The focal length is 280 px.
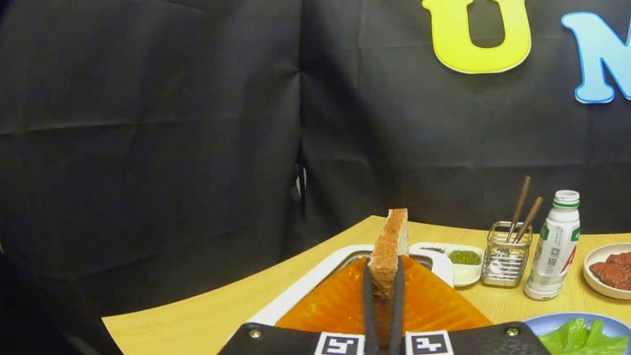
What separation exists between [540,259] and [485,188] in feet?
1.191

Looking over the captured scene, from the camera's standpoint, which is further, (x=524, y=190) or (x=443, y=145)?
(x=443, y=145)

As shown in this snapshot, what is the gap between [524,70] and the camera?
1.585 feet

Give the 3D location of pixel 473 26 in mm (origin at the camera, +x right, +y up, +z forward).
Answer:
(400, 459, 536)

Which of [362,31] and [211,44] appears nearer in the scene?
[211,44]

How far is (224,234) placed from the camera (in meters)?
0.740

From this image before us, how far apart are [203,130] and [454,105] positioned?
64.9 centimetres

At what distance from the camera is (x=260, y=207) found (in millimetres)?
823

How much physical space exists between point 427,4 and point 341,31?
0.286 metres

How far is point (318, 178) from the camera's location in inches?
35.68

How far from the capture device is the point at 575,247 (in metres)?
0.238

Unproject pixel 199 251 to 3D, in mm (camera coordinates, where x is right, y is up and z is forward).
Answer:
(-327, -238, 685)

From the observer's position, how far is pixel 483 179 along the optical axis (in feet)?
1.953

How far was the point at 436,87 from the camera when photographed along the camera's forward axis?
629mm

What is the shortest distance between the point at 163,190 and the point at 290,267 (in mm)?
370

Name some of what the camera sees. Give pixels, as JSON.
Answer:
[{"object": "bread slice", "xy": [390, 249]}]

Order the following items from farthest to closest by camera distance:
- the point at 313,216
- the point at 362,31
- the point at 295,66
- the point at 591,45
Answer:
the point at 313,216 → the point at 295,66 → the point at 362,31 → the point at 591,45

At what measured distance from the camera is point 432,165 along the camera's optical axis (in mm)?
674
